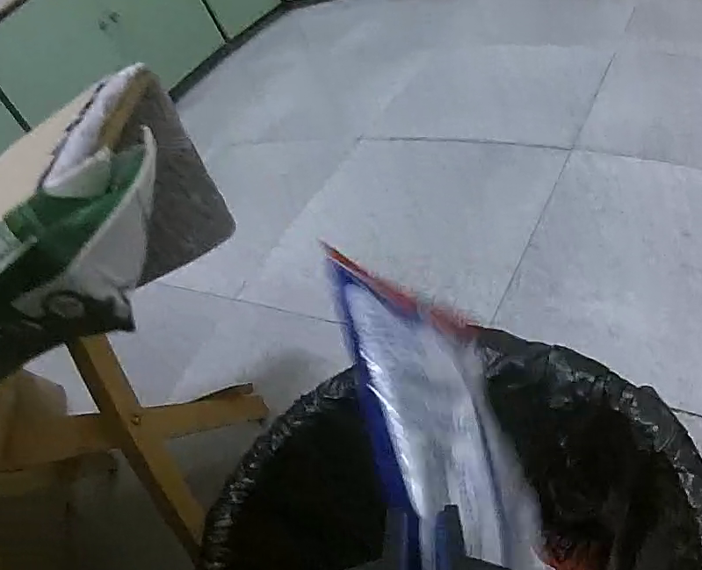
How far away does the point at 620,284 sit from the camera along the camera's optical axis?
71.1 centimetres

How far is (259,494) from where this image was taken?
368 mm

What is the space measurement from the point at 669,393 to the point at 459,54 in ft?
3.761

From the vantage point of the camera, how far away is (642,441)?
278 mm

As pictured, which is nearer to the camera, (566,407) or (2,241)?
(2,241)

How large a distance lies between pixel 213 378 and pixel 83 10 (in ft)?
5.305

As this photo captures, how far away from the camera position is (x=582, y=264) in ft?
2.491

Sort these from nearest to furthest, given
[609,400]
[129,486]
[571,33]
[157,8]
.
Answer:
[609,400] < [129,486] < [571,33] < [157,8]

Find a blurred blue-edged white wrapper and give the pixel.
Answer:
(435,391)

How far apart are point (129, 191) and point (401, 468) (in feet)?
0.313

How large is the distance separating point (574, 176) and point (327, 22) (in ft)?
5.173

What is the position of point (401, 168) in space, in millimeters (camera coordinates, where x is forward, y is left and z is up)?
(1101, -100, 243)

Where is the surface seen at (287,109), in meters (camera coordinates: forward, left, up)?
(1.546, 0.194, 0.525)

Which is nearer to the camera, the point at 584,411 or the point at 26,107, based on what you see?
the point at 584,411

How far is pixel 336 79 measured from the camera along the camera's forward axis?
1.571 metres

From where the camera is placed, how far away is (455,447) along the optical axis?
14.0 centimetres

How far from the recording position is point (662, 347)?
620 millimetres

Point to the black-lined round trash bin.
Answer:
(697,479)

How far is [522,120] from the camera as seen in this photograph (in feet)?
3.511
